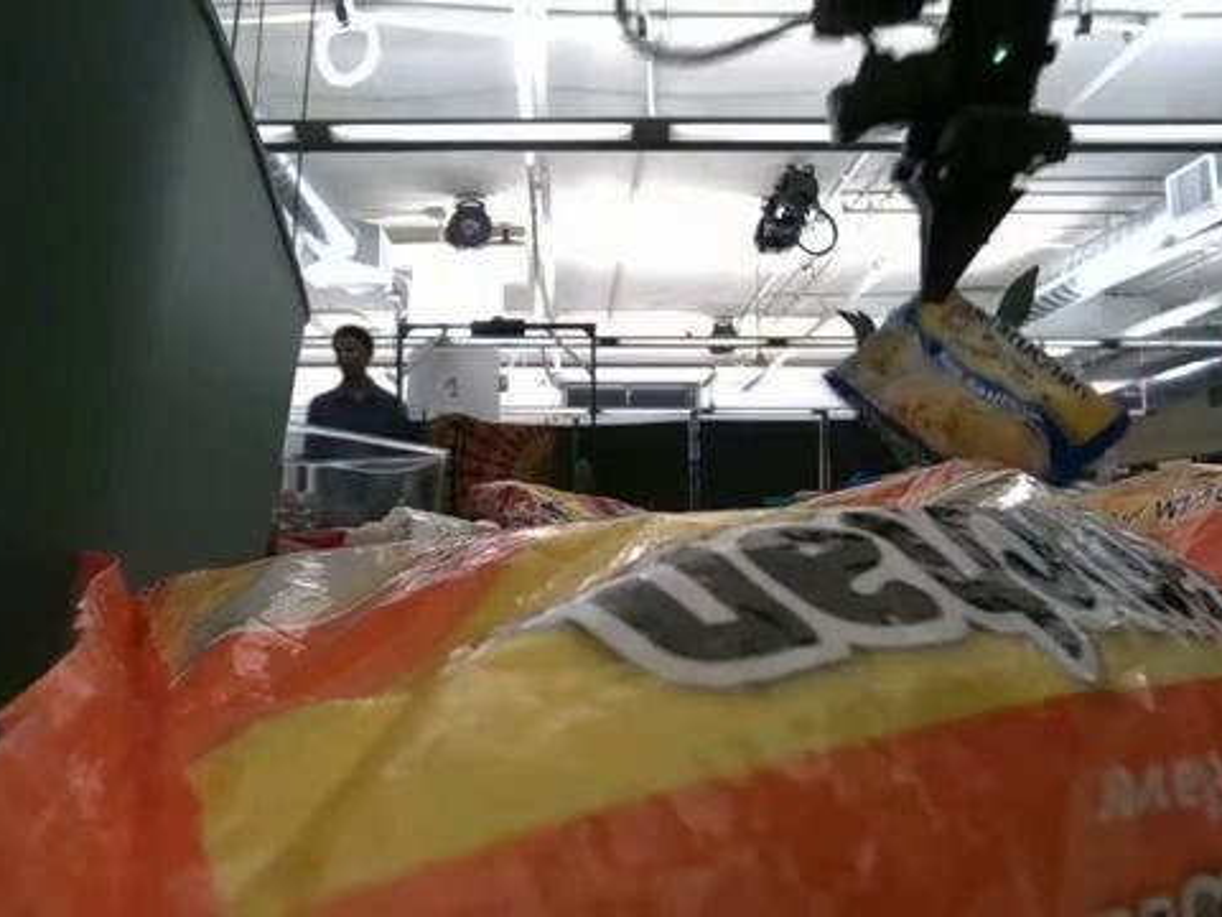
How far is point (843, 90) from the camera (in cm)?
47.5
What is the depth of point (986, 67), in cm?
45.8
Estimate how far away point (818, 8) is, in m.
0.495
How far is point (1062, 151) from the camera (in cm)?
40.2
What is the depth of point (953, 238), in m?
0.492
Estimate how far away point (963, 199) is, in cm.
48.6
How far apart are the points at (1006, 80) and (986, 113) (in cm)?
7.5
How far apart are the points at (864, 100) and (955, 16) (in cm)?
6.4
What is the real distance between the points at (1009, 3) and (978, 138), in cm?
10.3
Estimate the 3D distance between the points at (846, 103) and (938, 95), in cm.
4.9
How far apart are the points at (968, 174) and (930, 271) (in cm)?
6.0
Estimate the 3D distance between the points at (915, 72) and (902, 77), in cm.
2.3
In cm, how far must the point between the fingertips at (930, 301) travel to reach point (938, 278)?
1.6
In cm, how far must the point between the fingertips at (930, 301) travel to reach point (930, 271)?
2.1
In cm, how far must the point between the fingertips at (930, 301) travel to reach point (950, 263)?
2.6
